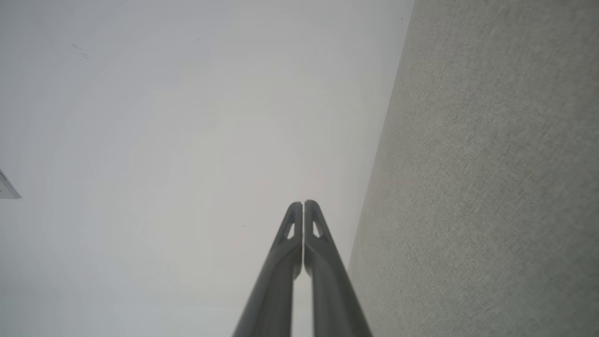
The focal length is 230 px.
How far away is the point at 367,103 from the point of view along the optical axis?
0.52m

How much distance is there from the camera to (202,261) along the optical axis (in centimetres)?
69.2

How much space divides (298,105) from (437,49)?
1.061 ft

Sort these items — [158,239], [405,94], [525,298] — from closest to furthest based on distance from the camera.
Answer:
[525,298] → [405,94] → [158,239]

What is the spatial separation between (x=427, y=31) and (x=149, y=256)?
0.83 m

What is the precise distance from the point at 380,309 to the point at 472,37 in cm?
34.9

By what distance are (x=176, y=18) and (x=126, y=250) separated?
630mm

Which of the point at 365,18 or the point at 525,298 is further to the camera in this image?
the point at 365,18

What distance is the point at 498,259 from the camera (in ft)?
0.48

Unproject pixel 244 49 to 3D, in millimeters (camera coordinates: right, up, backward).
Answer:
(-111, 239, -463)

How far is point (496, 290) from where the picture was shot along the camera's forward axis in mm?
147

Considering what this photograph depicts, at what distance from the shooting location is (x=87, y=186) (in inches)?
22.25

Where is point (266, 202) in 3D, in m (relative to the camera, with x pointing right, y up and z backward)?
(-0.089, -0.093, -0.617)

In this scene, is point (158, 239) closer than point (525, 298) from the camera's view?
No

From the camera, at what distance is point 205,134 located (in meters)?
0.53

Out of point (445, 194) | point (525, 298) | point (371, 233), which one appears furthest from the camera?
point (371, 233)

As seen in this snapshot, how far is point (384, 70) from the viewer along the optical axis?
0.49 metres

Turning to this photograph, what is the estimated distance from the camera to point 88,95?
1.552 ft

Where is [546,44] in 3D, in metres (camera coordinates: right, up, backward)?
(0.134, 0.067, -0.118)

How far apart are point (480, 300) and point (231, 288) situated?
752 millimetres

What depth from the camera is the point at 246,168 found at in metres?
0.57

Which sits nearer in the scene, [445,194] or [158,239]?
[445,194]

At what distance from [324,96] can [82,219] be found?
0.72 meters
